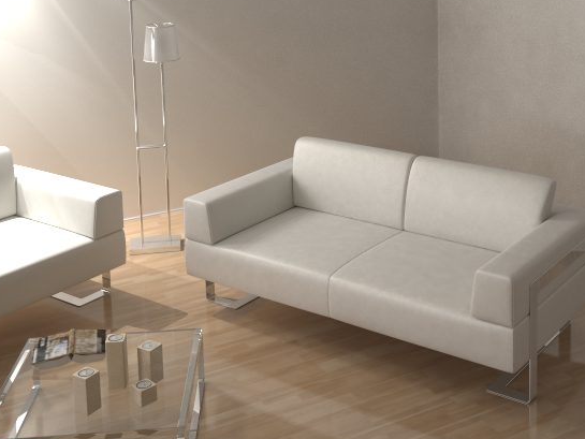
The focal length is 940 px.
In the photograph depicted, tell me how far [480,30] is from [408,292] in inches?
114

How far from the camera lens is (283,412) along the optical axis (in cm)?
400

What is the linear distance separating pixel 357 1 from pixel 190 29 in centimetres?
124

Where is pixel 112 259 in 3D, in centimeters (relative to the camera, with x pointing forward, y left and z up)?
(492, 89, -18)

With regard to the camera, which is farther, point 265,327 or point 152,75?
point 152,75

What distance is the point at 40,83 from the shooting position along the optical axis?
568cm

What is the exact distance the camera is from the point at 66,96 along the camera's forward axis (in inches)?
227

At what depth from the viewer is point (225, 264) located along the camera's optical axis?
4630mm

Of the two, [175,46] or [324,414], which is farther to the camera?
[175,46]

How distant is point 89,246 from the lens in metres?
4.79

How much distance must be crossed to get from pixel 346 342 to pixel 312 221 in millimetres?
648

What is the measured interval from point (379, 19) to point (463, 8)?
1.98 feet

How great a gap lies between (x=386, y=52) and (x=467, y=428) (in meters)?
3.46

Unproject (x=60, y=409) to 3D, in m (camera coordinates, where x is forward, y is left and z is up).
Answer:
(3.62, 0.81, -0.64)

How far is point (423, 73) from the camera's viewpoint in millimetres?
6861

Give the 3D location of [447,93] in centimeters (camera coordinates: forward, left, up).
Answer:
(687, -114, 90)

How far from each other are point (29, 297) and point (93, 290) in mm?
644

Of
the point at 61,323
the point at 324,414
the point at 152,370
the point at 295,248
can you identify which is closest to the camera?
the point at 152,370

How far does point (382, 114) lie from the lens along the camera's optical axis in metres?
6.80

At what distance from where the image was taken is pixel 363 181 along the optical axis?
4.78 metres

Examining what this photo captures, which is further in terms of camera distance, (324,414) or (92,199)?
(92,199)

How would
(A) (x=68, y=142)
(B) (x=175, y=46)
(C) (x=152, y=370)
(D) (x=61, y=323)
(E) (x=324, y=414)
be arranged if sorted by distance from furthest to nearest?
1. (A) (x=68, y=142)
2. (B) (x=175, y=46)
3. (D) (x=61, y=323)
4. (E) (x=324, y=414)
5. (C) (x=152, y=370)

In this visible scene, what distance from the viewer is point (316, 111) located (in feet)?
21.5
